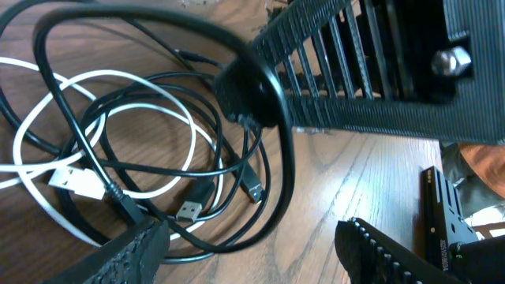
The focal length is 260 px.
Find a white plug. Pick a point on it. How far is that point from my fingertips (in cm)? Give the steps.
Where the fingertips would meet: pixel (251, 233), depth ≈ 9.5 cm
White plug: pixel (76, 180), depth ≈ 13.4 cm
Forward = object depth − fingertip depth = 13.4 − 9.5 = 3.9 cm
Right of the fingertips ≈ -9.3 cm
Down from the fingertips ≈ -1.4 cm
Straight-line distance = √(forward² + right² + down²) = √(3.9² + (-9.3)² + (-1.4)²) = 10.2 cm
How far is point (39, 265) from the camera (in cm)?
12.1
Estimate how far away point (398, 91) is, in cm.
7.4
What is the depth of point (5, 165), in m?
0.126
